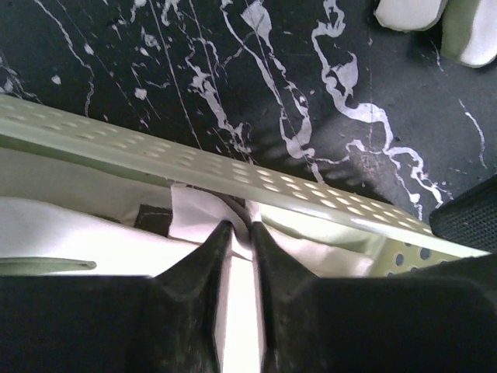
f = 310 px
What is the fingertip distance to the glove?
Roughly 159 millimetres.
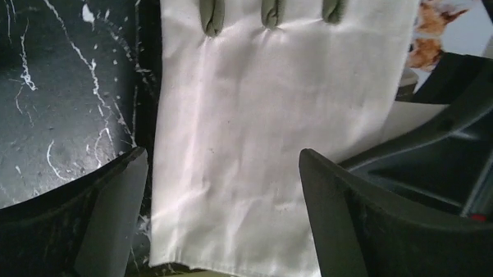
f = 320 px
What is the fingertip distance to the grey strip at (212, 0)?
Roughly 88 millimetres.
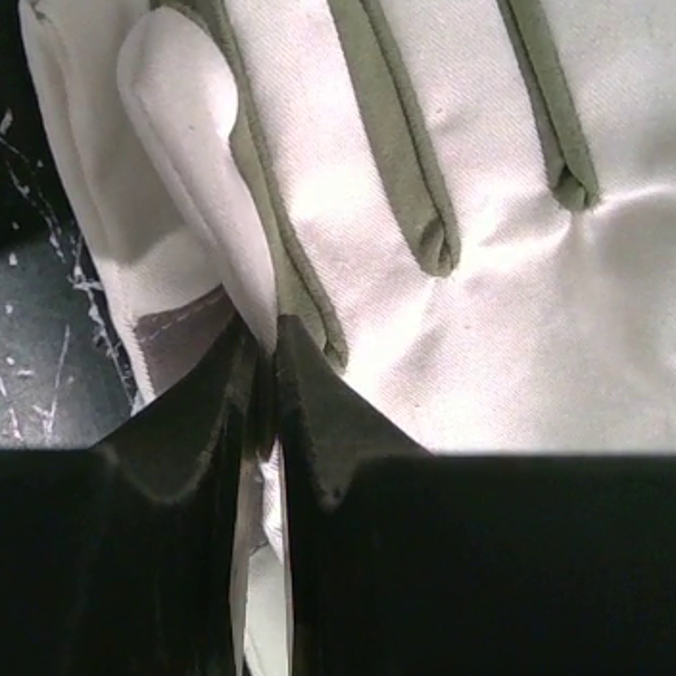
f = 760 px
What is the fingertip distance to the glove at (479, 112)?
Roughly 60 millimetres.
